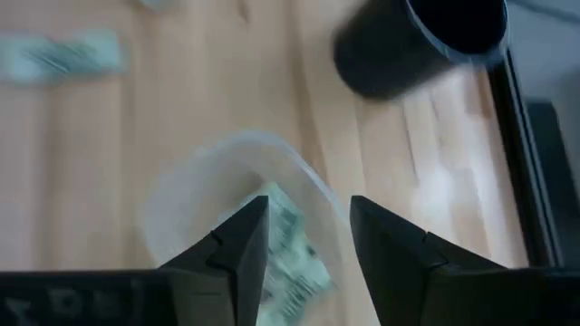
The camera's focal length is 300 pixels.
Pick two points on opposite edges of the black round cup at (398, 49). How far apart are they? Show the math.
Actual size ≈ 12.1 cm
Edges: (333, 49), (505, 49)
Apparent size = 505 - 333 = 172 px
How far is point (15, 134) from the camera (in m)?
0.164
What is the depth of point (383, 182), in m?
0.249
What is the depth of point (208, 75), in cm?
21.1
